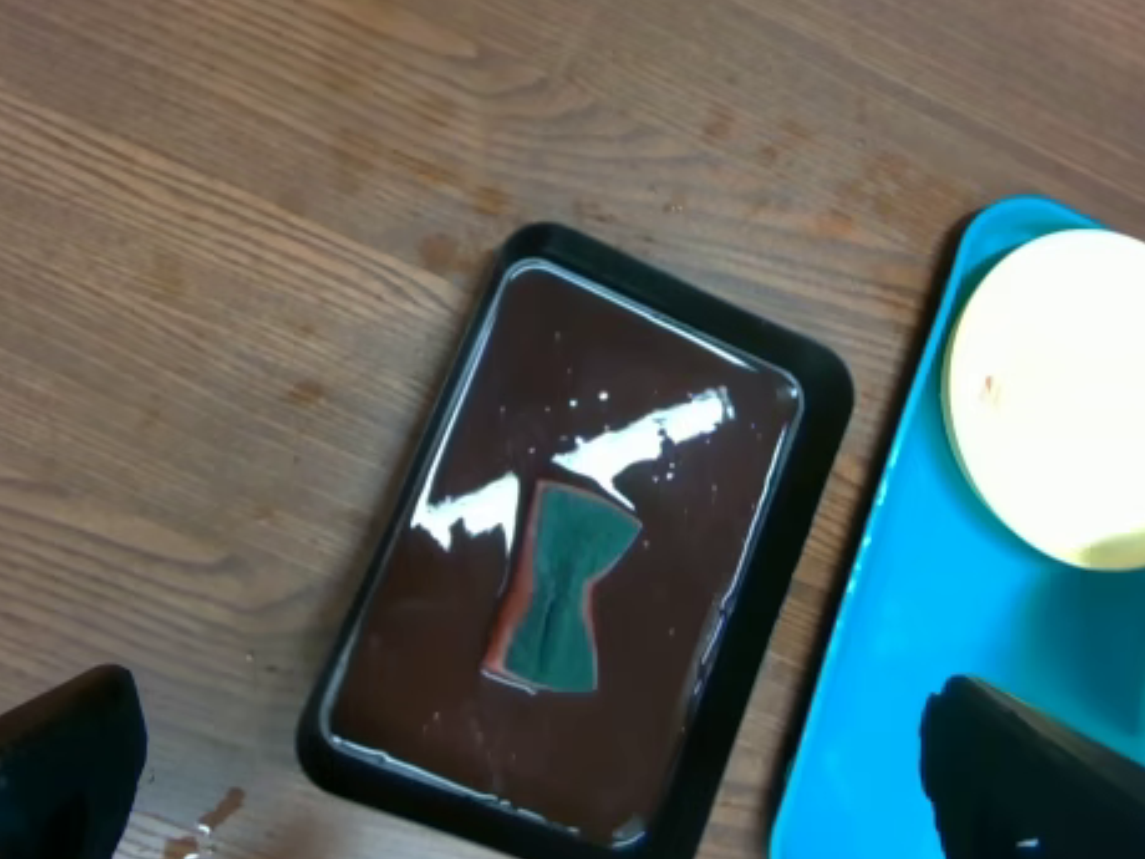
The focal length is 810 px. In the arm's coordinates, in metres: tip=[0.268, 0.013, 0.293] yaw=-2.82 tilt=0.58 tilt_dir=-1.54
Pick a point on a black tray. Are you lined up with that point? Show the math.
Black tray: pixel (364, 775)
Spot straight below the gripper: (415, 555)
Error right in the picture ~ -0.021 m
Error up in the picture ~ -0.101 m
Picture right, in the arm's axes = (cos(yaw), sin(yaw)) = (cos(-2.82), sin(-2.82)) = (-0.949, -0.316)
Picture up, in the arm's axes = (-sin(yaw), cos(yaw)) = (0.316, -0.949)
Move = error right * picture right + error up * picture up = -0.021 * (-0.949, -0.316) + (-0.101) * (0.316, -0.949) = (-0.012, 0.102) m
Goal = tip + move = (0.268, 0.013) + (-0.012, 0.102) = (0.256, 0.115) m
Distance to move = sqrt((-0.012)**2 + 0.102**2) = 0.103 m
Lined up (within 0.02 m)? 0.103 >= 0.02, so no
